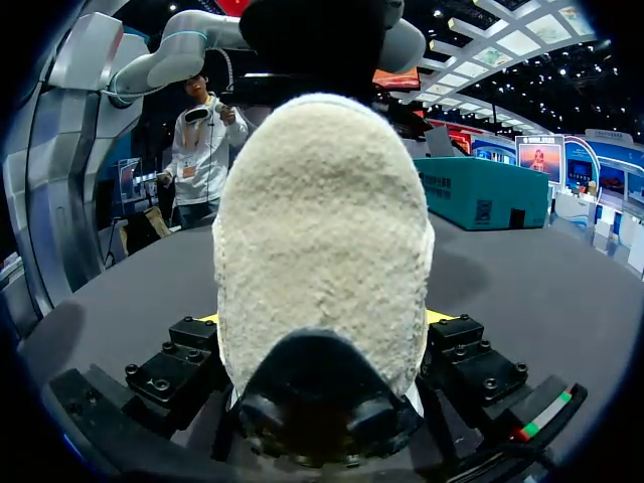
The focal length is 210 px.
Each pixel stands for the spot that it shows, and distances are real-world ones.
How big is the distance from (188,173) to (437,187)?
131.7 cm

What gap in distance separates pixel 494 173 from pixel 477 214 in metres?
0.09

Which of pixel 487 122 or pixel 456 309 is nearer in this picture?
pixel 456 309

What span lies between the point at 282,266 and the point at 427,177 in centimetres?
56.8

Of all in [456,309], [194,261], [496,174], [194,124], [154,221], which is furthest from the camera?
[154,221]

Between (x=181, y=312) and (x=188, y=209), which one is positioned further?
(x=188, y=209)

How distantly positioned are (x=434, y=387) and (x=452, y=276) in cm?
17.0

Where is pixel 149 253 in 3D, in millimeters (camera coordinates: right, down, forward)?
(-309, 38, 276)

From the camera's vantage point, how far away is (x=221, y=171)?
3.997 feet

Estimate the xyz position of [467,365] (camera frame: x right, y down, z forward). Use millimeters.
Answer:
(46, 44, 47)

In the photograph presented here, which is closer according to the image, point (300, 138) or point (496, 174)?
point (300, 138)

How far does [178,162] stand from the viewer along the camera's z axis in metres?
1.06

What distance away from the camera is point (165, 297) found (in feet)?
0.55

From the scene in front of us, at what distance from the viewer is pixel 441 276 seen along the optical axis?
0.20m

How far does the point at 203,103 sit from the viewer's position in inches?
41.77

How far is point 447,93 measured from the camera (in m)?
4.46

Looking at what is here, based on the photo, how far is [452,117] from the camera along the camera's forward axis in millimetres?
4917

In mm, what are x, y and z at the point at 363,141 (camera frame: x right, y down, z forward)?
(10, -25, 55)

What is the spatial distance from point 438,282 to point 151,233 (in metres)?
2.08

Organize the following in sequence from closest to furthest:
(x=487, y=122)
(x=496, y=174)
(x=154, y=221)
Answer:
1. (x=496, y=174)
2. (x=154, y=221)
3. (x=487, y=122)

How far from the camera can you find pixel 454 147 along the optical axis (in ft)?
7.88

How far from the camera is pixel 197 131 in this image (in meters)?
1.06

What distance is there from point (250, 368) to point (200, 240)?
351 millimetres
